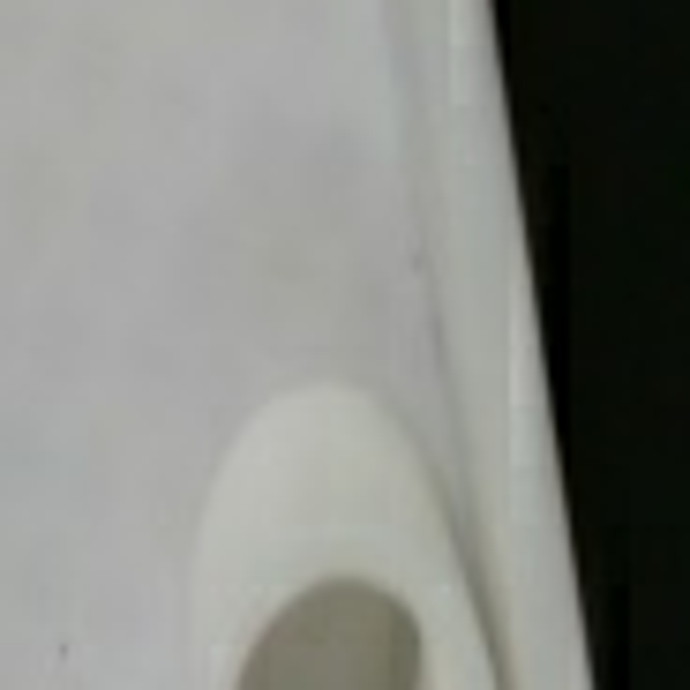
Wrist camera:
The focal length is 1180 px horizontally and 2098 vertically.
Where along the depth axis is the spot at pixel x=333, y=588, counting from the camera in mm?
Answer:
142 mm
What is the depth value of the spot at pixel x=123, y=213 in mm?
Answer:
135 mm
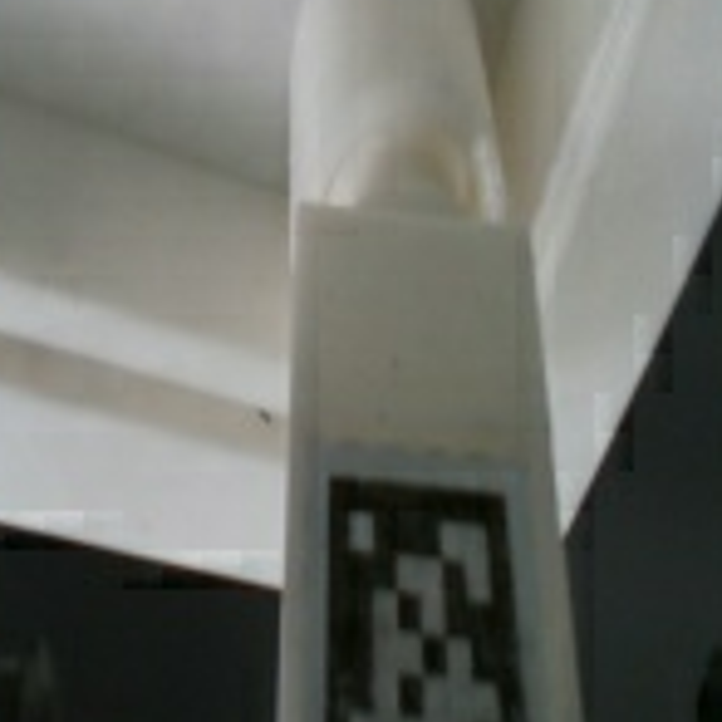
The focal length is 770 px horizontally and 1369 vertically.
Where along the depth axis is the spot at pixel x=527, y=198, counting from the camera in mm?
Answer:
121 mm
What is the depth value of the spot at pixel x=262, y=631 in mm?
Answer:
204 mm
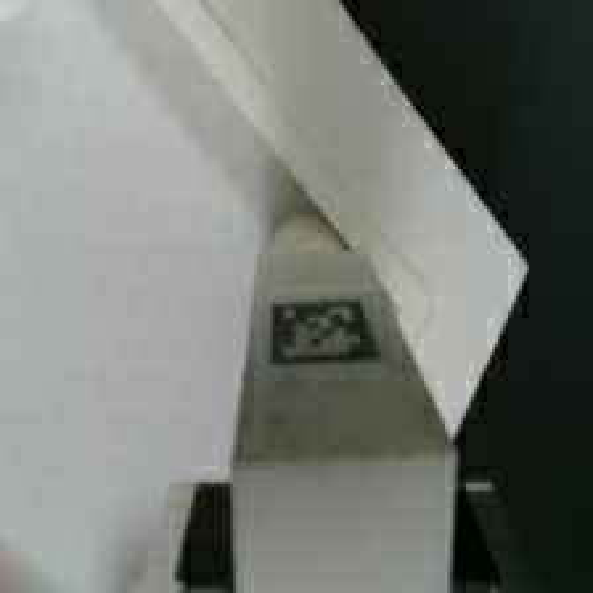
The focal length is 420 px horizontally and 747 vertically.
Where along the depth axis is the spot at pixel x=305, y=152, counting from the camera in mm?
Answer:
115 mm
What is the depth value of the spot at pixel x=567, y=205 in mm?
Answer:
150 mm
